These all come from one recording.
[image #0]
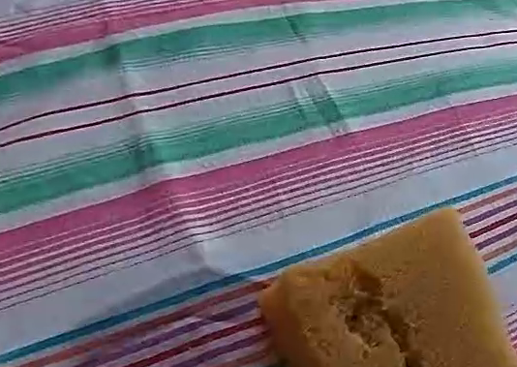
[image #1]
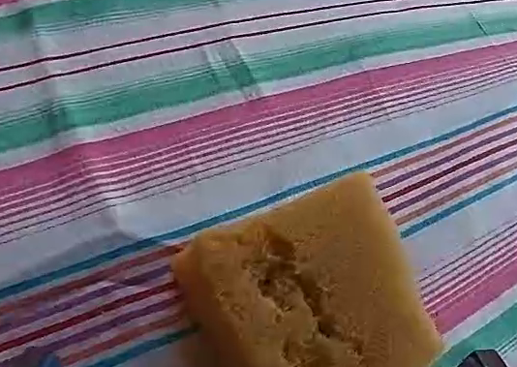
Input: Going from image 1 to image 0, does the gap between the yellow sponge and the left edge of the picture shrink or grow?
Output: grow
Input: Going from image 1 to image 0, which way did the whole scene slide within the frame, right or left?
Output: right
